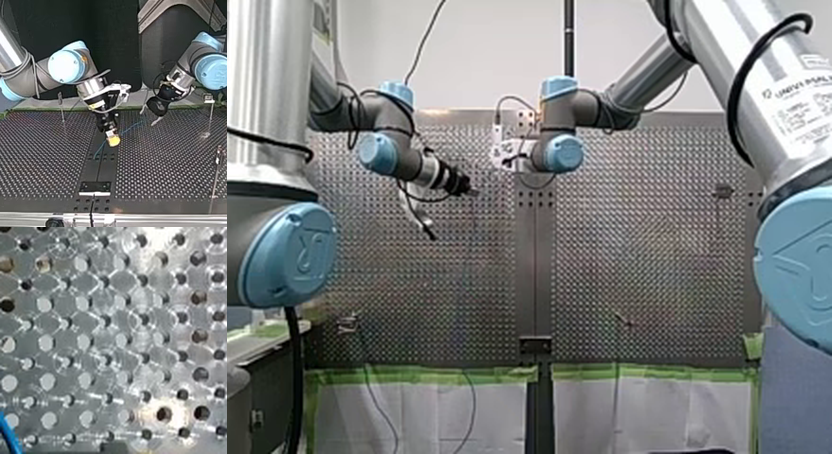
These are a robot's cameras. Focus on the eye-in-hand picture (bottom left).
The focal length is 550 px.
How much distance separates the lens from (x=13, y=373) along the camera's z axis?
27.9cm

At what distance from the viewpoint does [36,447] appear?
27.7cm

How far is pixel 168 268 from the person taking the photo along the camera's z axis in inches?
11.85

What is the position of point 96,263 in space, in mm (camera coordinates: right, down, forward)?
(-9, -40, 293)

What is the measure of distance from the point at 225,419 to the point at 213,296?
6.5 cm

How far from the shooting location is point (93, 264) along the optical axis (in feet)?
0.96

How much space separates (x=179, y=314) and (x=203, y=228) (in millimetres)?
46

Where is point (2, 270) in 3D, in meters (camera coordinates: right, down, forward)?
(-0.057, -0.036, 0.285)

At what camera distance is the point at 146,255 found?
0.980ft

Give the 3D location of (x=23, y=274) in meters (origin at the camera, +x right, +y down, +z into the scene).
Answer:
(-0.046, -0.034, 0.284)

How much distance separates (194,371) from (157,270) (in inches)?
2.21

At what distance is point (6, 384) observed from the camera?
0.28 meters

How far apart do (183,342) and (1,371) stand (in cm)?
9.7

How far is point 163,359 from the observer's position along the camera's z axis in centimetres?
29.7

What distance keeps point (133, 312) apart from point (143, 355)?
22mm

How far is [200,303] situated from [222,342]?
23 mm

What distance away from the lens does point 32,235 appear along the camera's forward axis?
0.29m

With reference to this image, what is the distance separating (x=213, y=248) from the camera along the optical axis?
1.007ft
